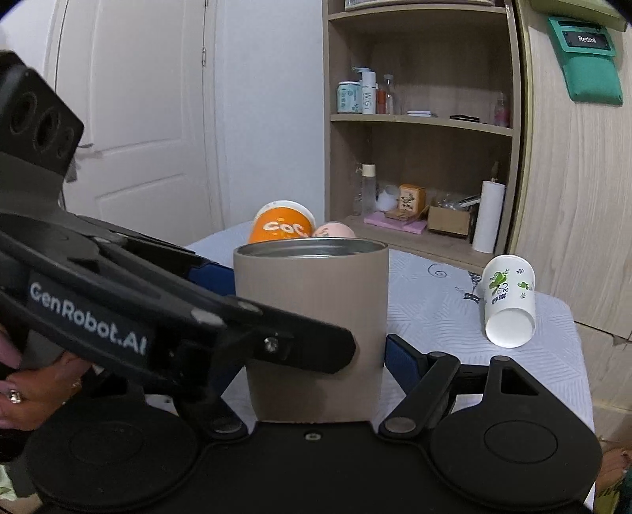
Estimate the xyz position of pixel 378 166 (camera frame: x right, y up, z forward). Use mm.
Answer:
(216, 357, 928)

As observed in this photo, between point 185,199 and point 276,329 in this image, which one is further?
point 185,199

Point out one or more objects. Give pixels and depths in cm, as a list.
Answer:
- white floral cup (509,304): 21.9 cm

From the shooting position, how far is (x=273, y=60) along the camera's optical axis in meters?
1.052

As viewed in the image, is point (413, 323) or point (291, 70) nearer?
point (413, 323)

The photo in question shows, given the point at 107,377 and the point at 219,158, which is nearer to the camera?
the point at 107,377

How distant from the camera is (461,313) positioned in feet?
0.949

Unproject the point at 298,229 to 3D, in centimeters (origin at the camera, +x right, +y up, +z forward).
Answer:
(-2.0, 5.2, 34.9)

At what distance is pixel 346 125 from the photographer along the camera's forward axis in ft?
2.456

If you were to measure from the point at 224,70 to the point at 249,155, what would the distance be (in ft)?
1.672

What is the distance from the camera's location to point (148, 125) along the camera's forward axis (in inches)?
39.52

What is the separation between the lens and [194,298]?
0.070 m

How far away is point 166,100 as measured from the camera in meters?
1.029

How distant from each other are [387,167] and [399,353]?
2.995 feet

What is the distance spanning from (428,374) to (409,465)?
1.50 inches

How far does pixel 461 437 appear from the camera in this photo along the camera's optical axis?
0.047m

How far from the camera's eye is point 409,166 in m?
0.873

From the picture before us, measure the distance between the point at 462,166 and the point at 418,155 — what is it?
5.80 inches
